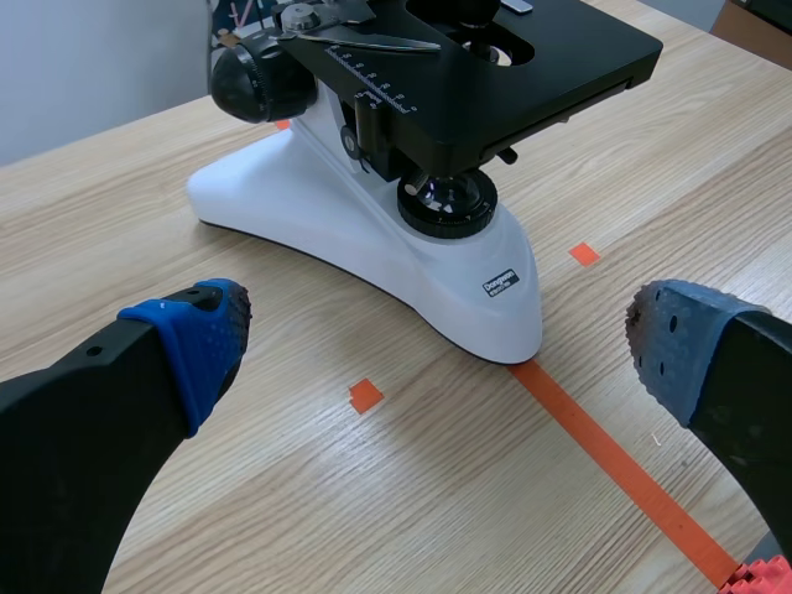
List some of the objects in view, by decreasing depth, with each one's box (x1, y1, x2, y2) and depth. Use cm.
orange tape square: [569, 243, 600, 266]; 39.5 cm
orange tape strip: [350, 379, 384, 415]; 31.9 cm
orange tape strip: [510, 361, 739, 588]; 27.0 cm

